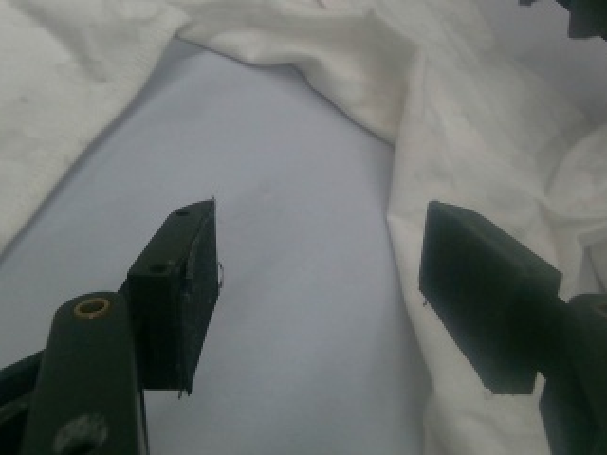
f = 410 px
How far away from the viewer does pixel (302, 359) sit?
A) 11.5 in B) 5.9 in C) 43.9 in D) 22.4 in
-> B
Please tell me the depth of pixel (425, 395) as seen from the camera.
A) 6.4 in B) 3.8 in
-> A
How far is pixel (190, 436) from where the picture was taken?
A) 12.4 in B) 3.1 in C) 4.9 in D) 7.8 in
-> C
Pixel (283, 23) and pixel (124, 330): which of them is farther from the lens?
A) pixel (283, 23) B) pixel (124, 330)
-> A
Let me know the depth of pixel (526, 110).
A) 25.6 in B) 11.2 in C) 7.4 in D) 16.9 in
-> B
